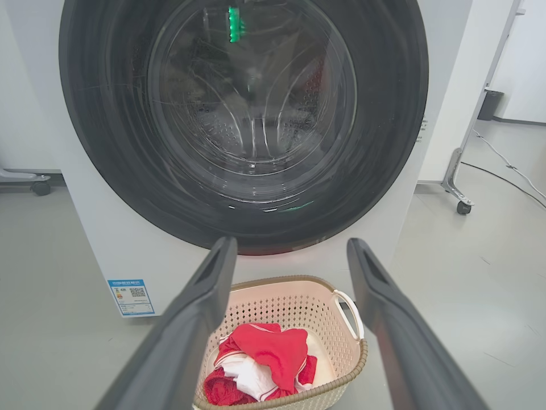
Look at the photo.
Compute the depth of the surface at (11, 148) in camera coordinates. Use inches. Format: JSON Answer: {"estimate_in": 40.5}
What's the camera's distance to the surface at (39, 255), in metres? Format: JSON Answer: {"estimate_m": 0.807}
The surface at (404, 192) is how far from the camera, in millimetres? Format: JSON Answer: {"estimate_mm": 494}
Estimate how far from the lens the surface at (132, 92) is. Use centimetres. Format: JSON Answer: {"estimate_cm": 38.2}
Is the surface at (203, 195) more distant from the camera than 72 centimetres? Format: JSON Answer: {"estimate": false}
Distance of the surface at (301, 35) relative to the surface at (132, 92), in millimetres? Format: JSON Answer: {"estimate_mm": 234}
